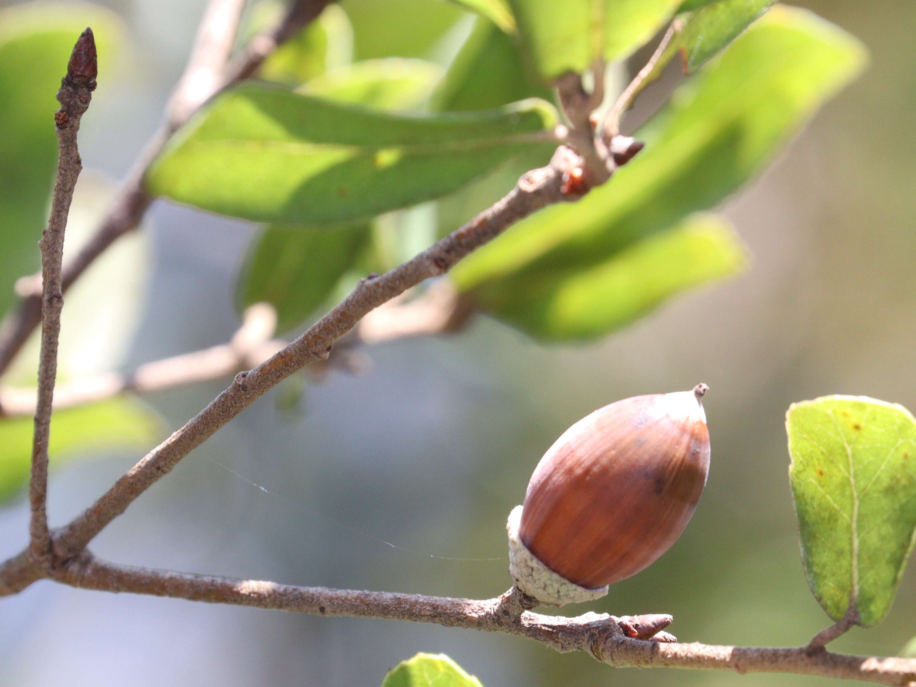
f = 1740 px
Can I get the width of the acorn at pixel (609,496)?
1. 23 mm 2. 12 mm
2.
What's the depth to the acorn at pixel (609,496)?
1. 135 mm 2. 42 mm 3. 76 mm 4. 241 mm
1.
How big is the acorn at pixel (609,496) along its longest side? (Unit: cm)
2.1 cm
